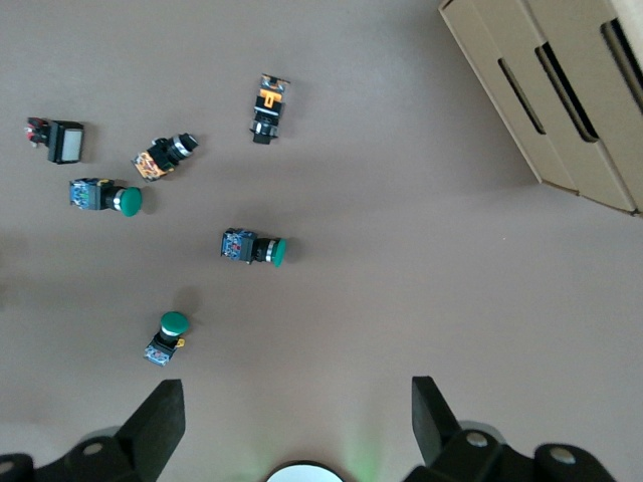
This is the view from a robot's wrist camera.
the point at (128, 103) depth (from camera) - 47 centimeters
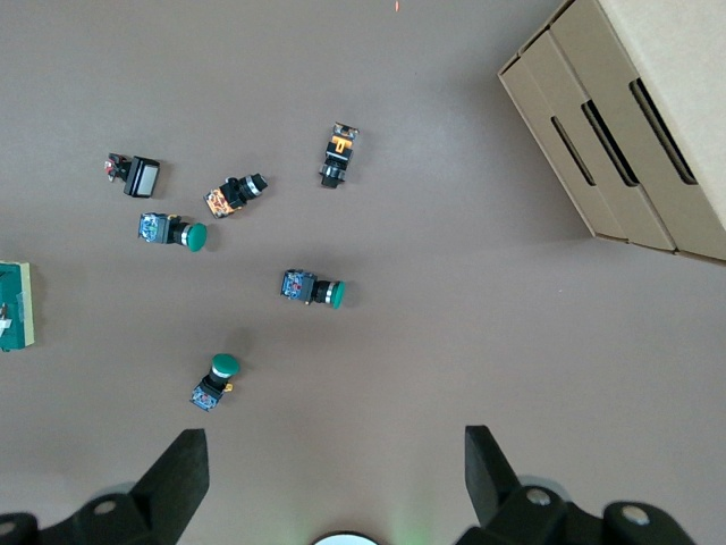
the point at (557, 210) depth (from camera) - 56 centimeters
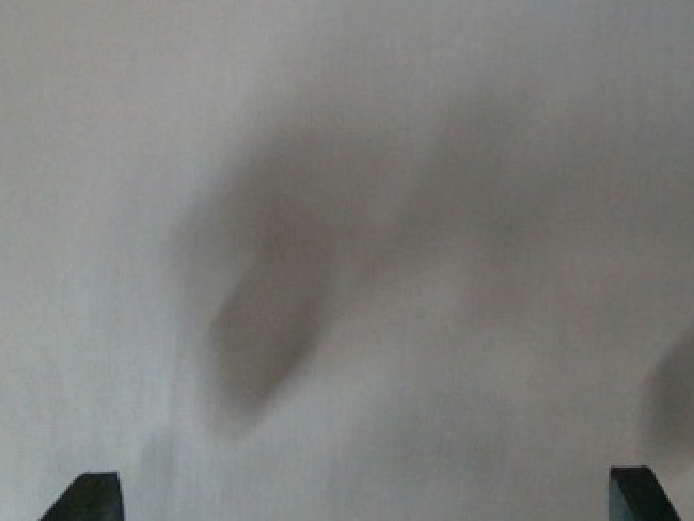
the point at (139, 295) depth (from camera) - 17 centimeters
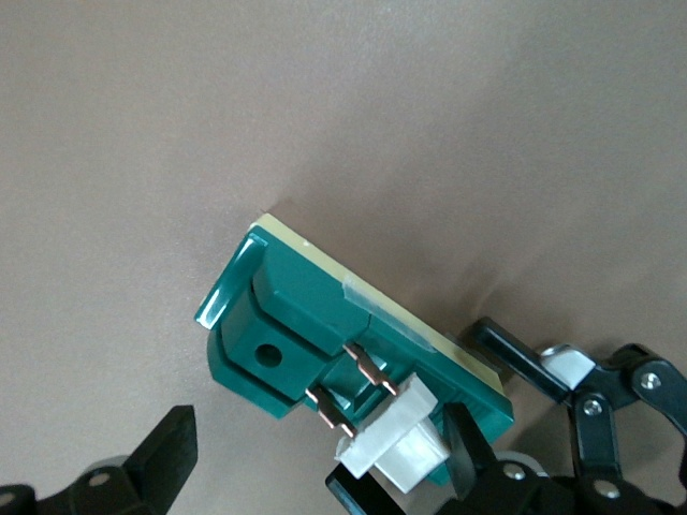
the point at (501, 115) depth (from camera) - 14 centimeters
